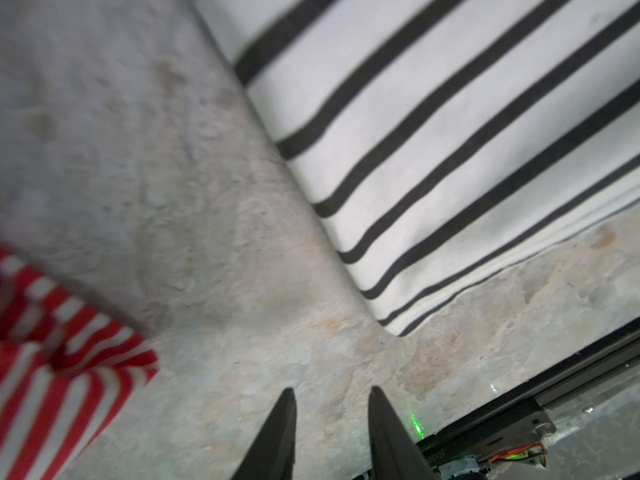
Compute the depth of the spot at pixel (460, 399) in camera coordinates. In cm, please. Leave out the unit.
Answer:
19.6
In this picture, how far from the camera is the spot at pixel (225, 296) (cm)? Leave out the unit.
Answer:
11.0
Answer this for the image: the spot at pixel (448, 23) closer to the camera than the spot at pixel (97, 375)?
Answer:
Yes
